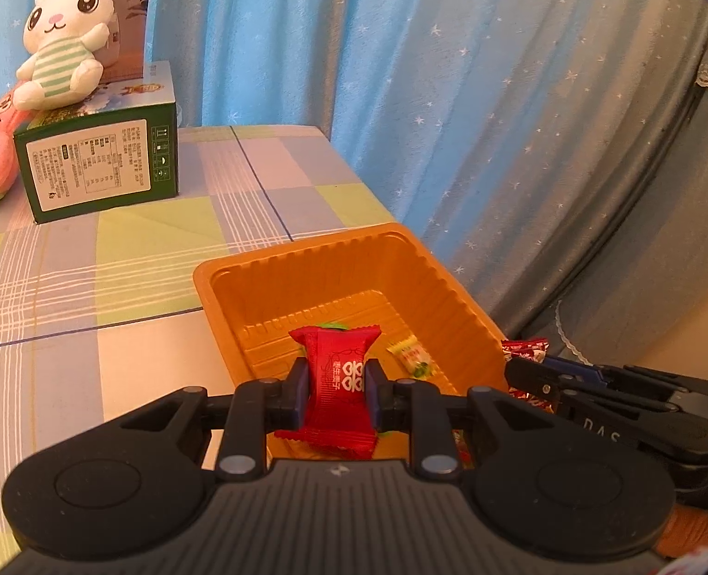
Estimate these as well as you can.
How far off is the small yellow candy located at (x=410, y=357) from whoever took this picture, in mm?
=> 305 millimeters
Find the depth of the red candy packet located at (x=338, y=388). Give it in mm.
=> 139 millimeters
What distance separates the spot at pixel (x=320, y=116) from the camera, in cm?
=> 60.6 centimeters
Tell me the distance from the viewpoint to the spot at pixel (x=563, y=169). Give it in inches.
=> 31.2 inches
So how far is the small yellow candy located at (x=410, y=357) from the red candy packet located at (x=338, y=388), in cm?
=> 17.8 centimeters
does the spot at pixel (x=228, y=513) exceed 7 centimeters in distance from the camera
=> no
